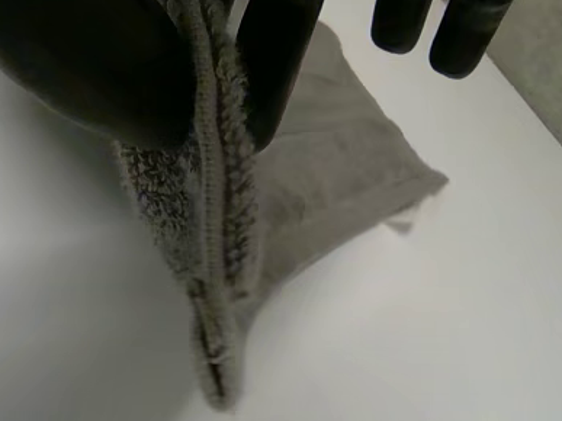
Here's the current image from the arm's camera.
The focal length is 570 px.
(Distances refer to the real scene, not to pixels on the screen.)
Judging from the image, how far is pixel 103,410 from pixel 366,96?
Answer: 330mm
Find out if pixel 461,360 is farther than 230mm from the camera
(Y/N)
Answer: Y
Would you say pixel 103,410 or pixel 368,127 is farther from the camera?
Answer: Pixel 368,127
how much further is pixel 520,167 than pixel 60,354 from the cam
Answer: 326mm
What's the distance to pixel 311,124 from the camera position?
Answer: 425mm
